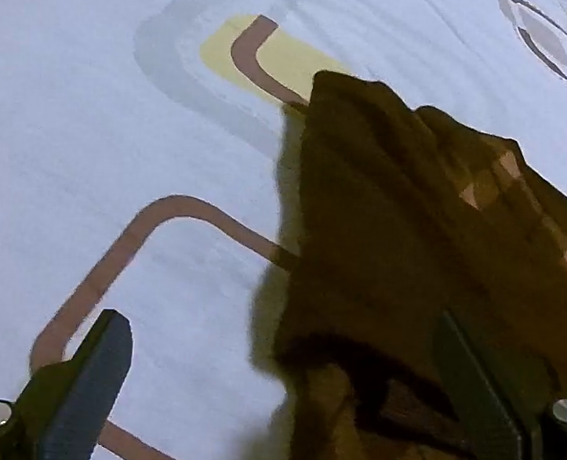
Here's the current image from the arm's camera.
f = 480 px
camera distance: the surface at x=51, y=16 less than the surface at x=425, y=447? No.
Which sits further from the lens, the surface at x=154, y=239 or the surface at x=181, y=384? That's the surface at x=154, y=239.
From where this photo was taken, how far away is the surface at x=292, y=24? Roughly 27.6 centimeters.
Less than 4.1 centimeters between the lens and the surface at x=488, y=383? No.
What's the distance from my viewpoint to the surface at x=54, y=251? It's about 14.1 centimeters away.
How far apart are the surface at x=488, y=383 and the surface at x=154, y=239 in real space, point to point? It comes to 11.6 centimeters.
